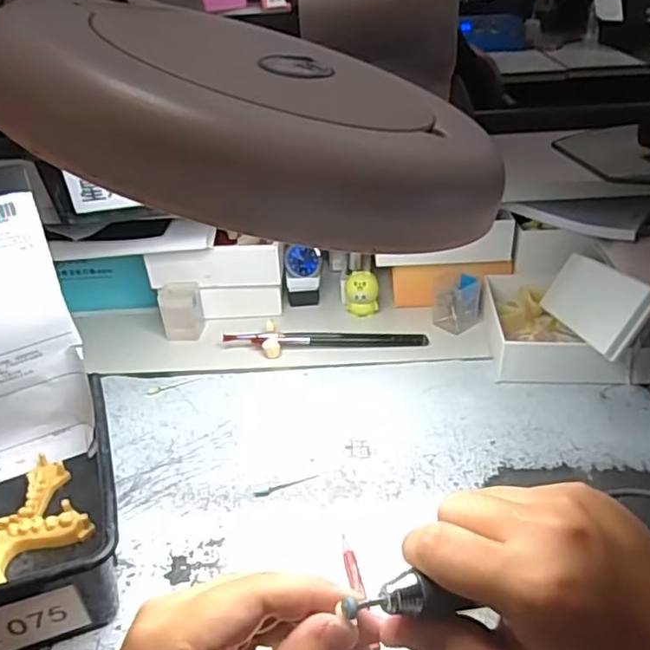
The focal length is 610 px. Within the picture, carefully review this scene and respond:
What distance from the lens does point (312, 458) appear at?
46.1 cm

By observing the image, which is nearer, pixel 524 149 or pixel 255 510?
pixel 255 510

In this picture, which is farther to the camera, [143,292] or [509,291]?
[143,292]

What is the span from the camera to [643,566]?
0.800ft

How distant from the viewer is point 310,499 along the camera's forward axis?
427 mm

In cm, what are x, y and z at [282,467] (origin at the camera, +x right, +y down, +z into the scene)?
(-3.1, 10.6, 45.6)

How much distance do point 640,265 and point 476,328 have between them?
15.3 cm

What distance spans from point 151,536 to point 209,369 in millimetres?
192

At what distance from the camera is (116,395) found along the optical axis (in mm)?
541

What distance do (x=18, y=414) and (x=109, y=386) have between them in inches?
3.84

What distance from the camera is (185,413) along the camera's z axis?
51.9cm

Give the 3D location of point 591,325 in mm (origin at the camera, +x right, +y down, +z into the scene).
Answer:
(208, 0, 478)

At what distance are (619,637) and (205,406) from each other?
370mm

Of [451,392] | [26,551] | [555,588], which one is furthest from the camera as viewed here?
[451,392]

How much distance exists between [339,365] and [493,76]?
114.7 centimetres

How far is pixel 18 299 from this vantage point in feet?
1.369

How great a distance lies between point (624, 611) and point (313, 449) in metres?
0.269

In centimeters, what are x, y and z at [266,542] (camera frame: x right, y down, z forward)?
(-3.8, 14.3, 40.0)

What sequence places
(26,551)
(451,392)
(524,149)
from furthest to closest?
1. (524,149)
2. (451,392)
3. (26,551)

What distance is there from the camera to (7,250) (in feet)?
1.375

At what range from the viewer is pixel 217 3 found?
6.404 feet

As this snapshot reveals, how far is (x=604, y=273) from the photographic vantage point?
0.497 m
